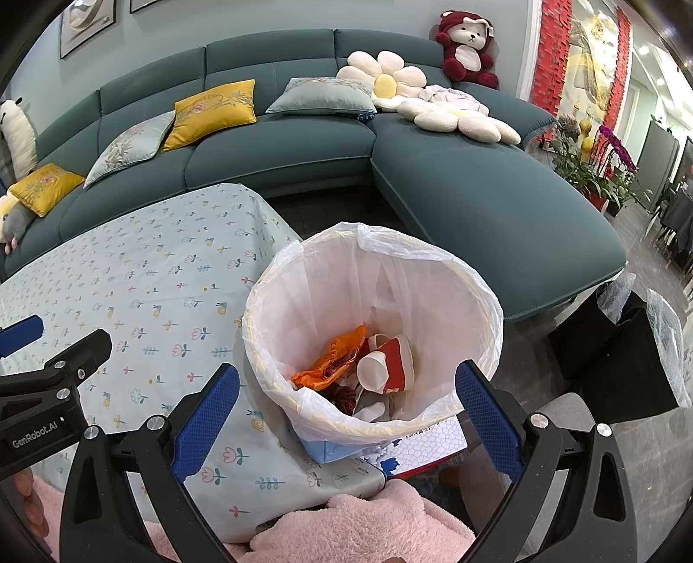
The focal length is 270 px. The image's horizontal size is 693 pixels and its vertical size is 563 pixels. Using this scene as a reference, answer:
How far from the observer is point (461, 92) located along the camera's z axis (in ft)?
3.71

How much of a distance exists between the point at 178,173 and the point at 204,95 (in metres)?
0.50

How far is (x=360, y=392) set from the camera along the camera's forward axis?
1.213 feet

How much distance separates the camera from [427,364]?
1.242ft

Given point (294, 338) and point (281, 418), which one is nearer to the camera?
point (281, 418)

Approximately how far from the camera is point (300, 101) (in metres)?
0.84

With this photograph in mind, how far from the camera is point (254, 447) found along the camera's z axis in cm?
18.9

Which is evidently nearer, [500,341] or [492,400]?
[492,400]

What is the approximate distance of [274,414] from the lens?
21.8cm

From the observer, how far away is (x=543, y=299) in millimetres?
451

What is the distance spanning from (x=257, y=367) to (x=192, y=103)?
129.6 cm

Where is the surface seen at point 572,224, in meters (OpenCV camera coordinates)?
(0.606, -0.182, 0.519)

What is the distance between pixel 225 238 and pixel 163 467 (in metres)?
0.37

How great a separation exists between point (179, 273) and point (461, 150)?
0.80 m

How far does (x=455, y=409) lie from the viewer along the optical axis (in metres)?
0.19

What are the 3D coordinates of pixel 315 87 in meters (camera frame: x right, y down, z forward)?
(-0.133, -0.816, 0.845)

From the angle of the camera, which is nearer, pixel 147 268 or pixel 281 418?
pixel 281 418
